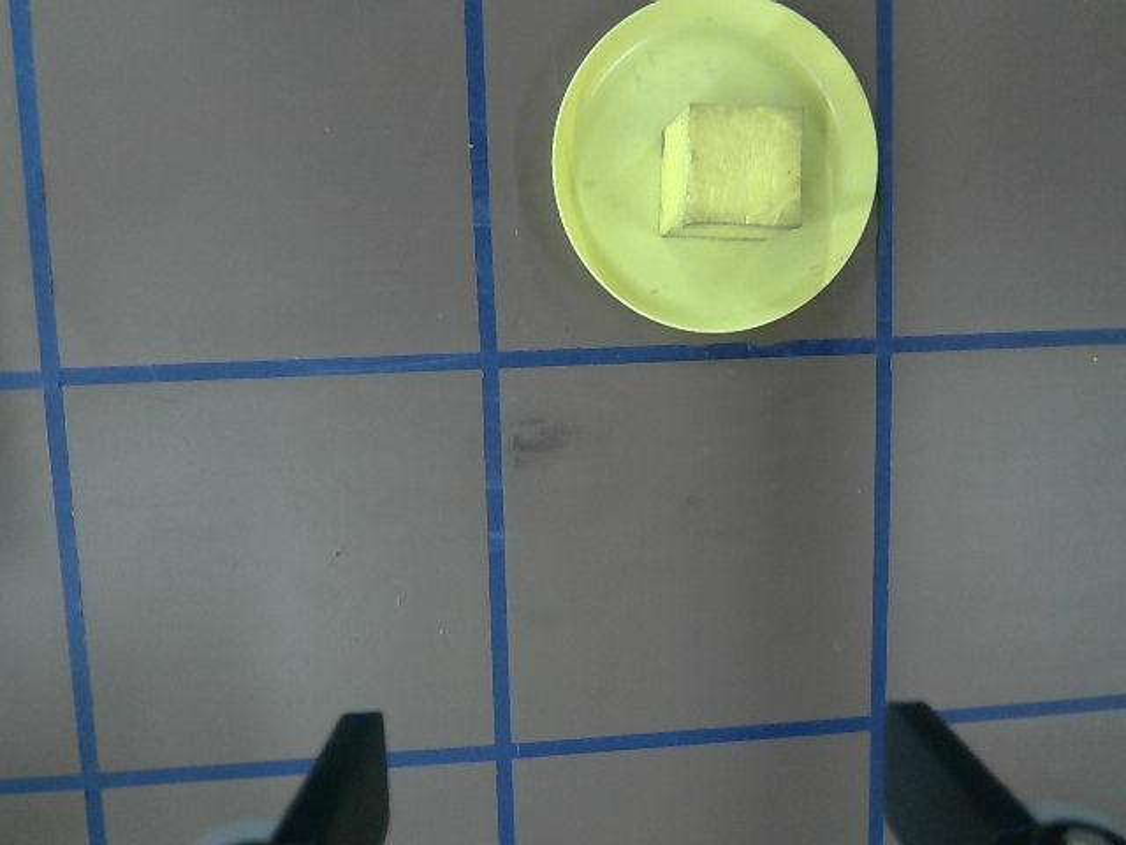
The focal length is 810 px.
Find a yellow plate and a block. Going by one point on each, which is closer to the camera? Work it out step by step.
Yellow plate: pixel (678, 53), depth ≈ 45.7 cm
Block: pixel (729, 157), depth ≈ 40.7 cm
Comparison: 40.7 < 45.7
Answer: block
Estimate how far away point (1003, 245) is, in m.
0.489
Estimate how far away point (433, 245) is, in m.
0.461
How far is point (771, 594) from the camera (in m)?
0.502
